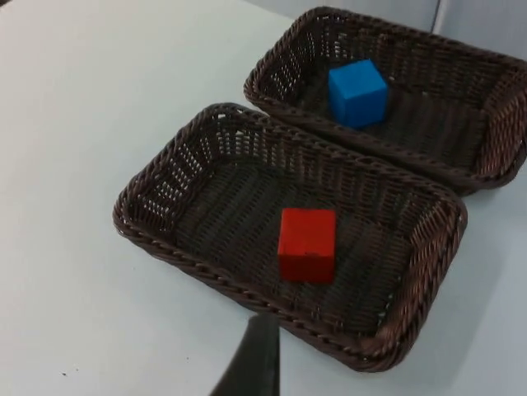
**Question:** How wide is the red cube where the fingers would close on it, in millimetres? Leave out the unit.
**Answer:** 49

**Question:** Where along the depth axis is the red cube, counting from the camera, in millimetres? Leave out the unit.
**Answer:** 434

